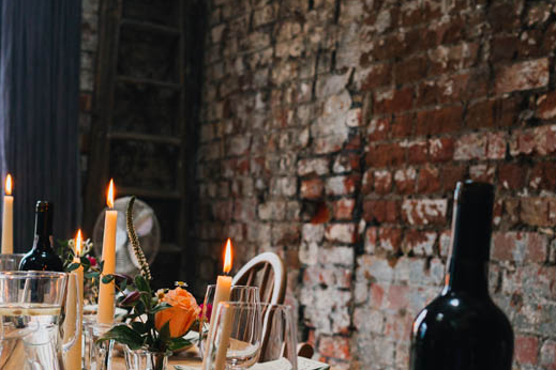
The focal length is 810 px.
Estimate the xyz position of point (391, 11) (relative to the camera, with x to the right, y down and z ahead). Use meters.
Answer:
(0.44, -0.66, 3.16)

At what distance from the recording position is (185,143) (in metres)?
4.48

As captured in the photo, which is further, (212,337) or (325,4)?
(325,4)

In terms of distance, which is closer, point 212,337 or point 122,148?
point 212,337

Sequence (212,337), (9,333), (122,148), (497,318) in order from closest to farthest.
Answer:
1. (497,318)
2. (212,337)
3. (9,333)
4. (122,148)

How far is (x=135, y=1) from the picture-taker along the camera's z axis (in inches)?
179

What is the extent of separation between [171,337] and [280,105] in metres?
2.87

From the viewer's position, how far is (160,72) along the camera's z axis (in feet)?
15.0

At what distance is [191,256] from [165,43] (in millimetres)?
1170

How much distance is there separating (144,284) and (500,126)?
1.77 meters

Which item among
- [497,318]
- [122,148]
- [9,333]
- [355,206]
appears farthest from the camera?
[122,148]

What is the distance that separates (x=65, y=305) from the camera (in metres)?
1.32

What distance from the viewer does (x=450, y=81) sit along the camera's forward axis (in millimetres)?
2801

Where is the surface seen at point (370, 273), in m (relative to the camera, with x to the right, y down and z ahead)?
(0.36, 0.34, 3.12)

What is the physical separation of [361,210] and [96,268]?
1881 mm

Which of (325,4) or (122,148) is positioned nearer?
(325,4)

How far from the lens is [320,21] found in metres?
3.62

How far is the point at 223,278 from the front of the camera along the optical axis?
974 mm

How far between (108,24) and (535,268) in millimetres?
2793

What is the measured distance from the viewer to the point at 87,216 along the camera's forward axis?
14.0ft

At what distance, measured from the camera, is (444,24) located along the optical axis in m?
2.87

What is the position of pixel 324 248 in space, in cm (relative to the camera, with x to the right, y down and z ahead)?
(20, 27, 342)

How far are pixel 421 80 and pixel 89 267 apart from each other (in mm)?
1802
